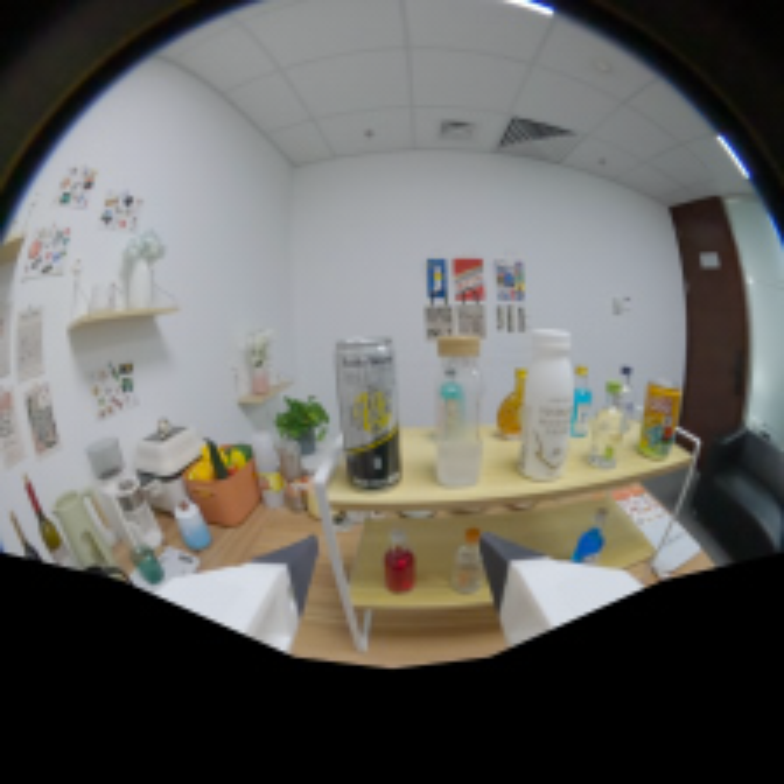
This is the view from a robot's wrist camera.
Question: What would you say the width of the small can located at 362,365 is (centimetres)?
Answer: Somewhere near 5.0 centimetres.

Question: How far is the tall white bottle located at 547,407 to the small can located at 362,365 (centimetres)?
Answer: My estimate is 17.3 centimetres.

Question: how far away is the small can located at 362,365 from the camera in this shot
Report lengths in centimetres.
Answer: Looks like 25.3 centimetres.

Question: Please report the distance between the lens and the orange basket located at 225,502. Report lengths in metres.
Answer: That's 0.655 metres.

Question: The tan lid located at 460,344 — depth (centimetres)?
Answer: Around 25.6 centimetres.

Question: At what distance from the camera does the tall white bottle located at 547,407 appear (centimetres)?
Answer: It's 25.7 centimetres away.

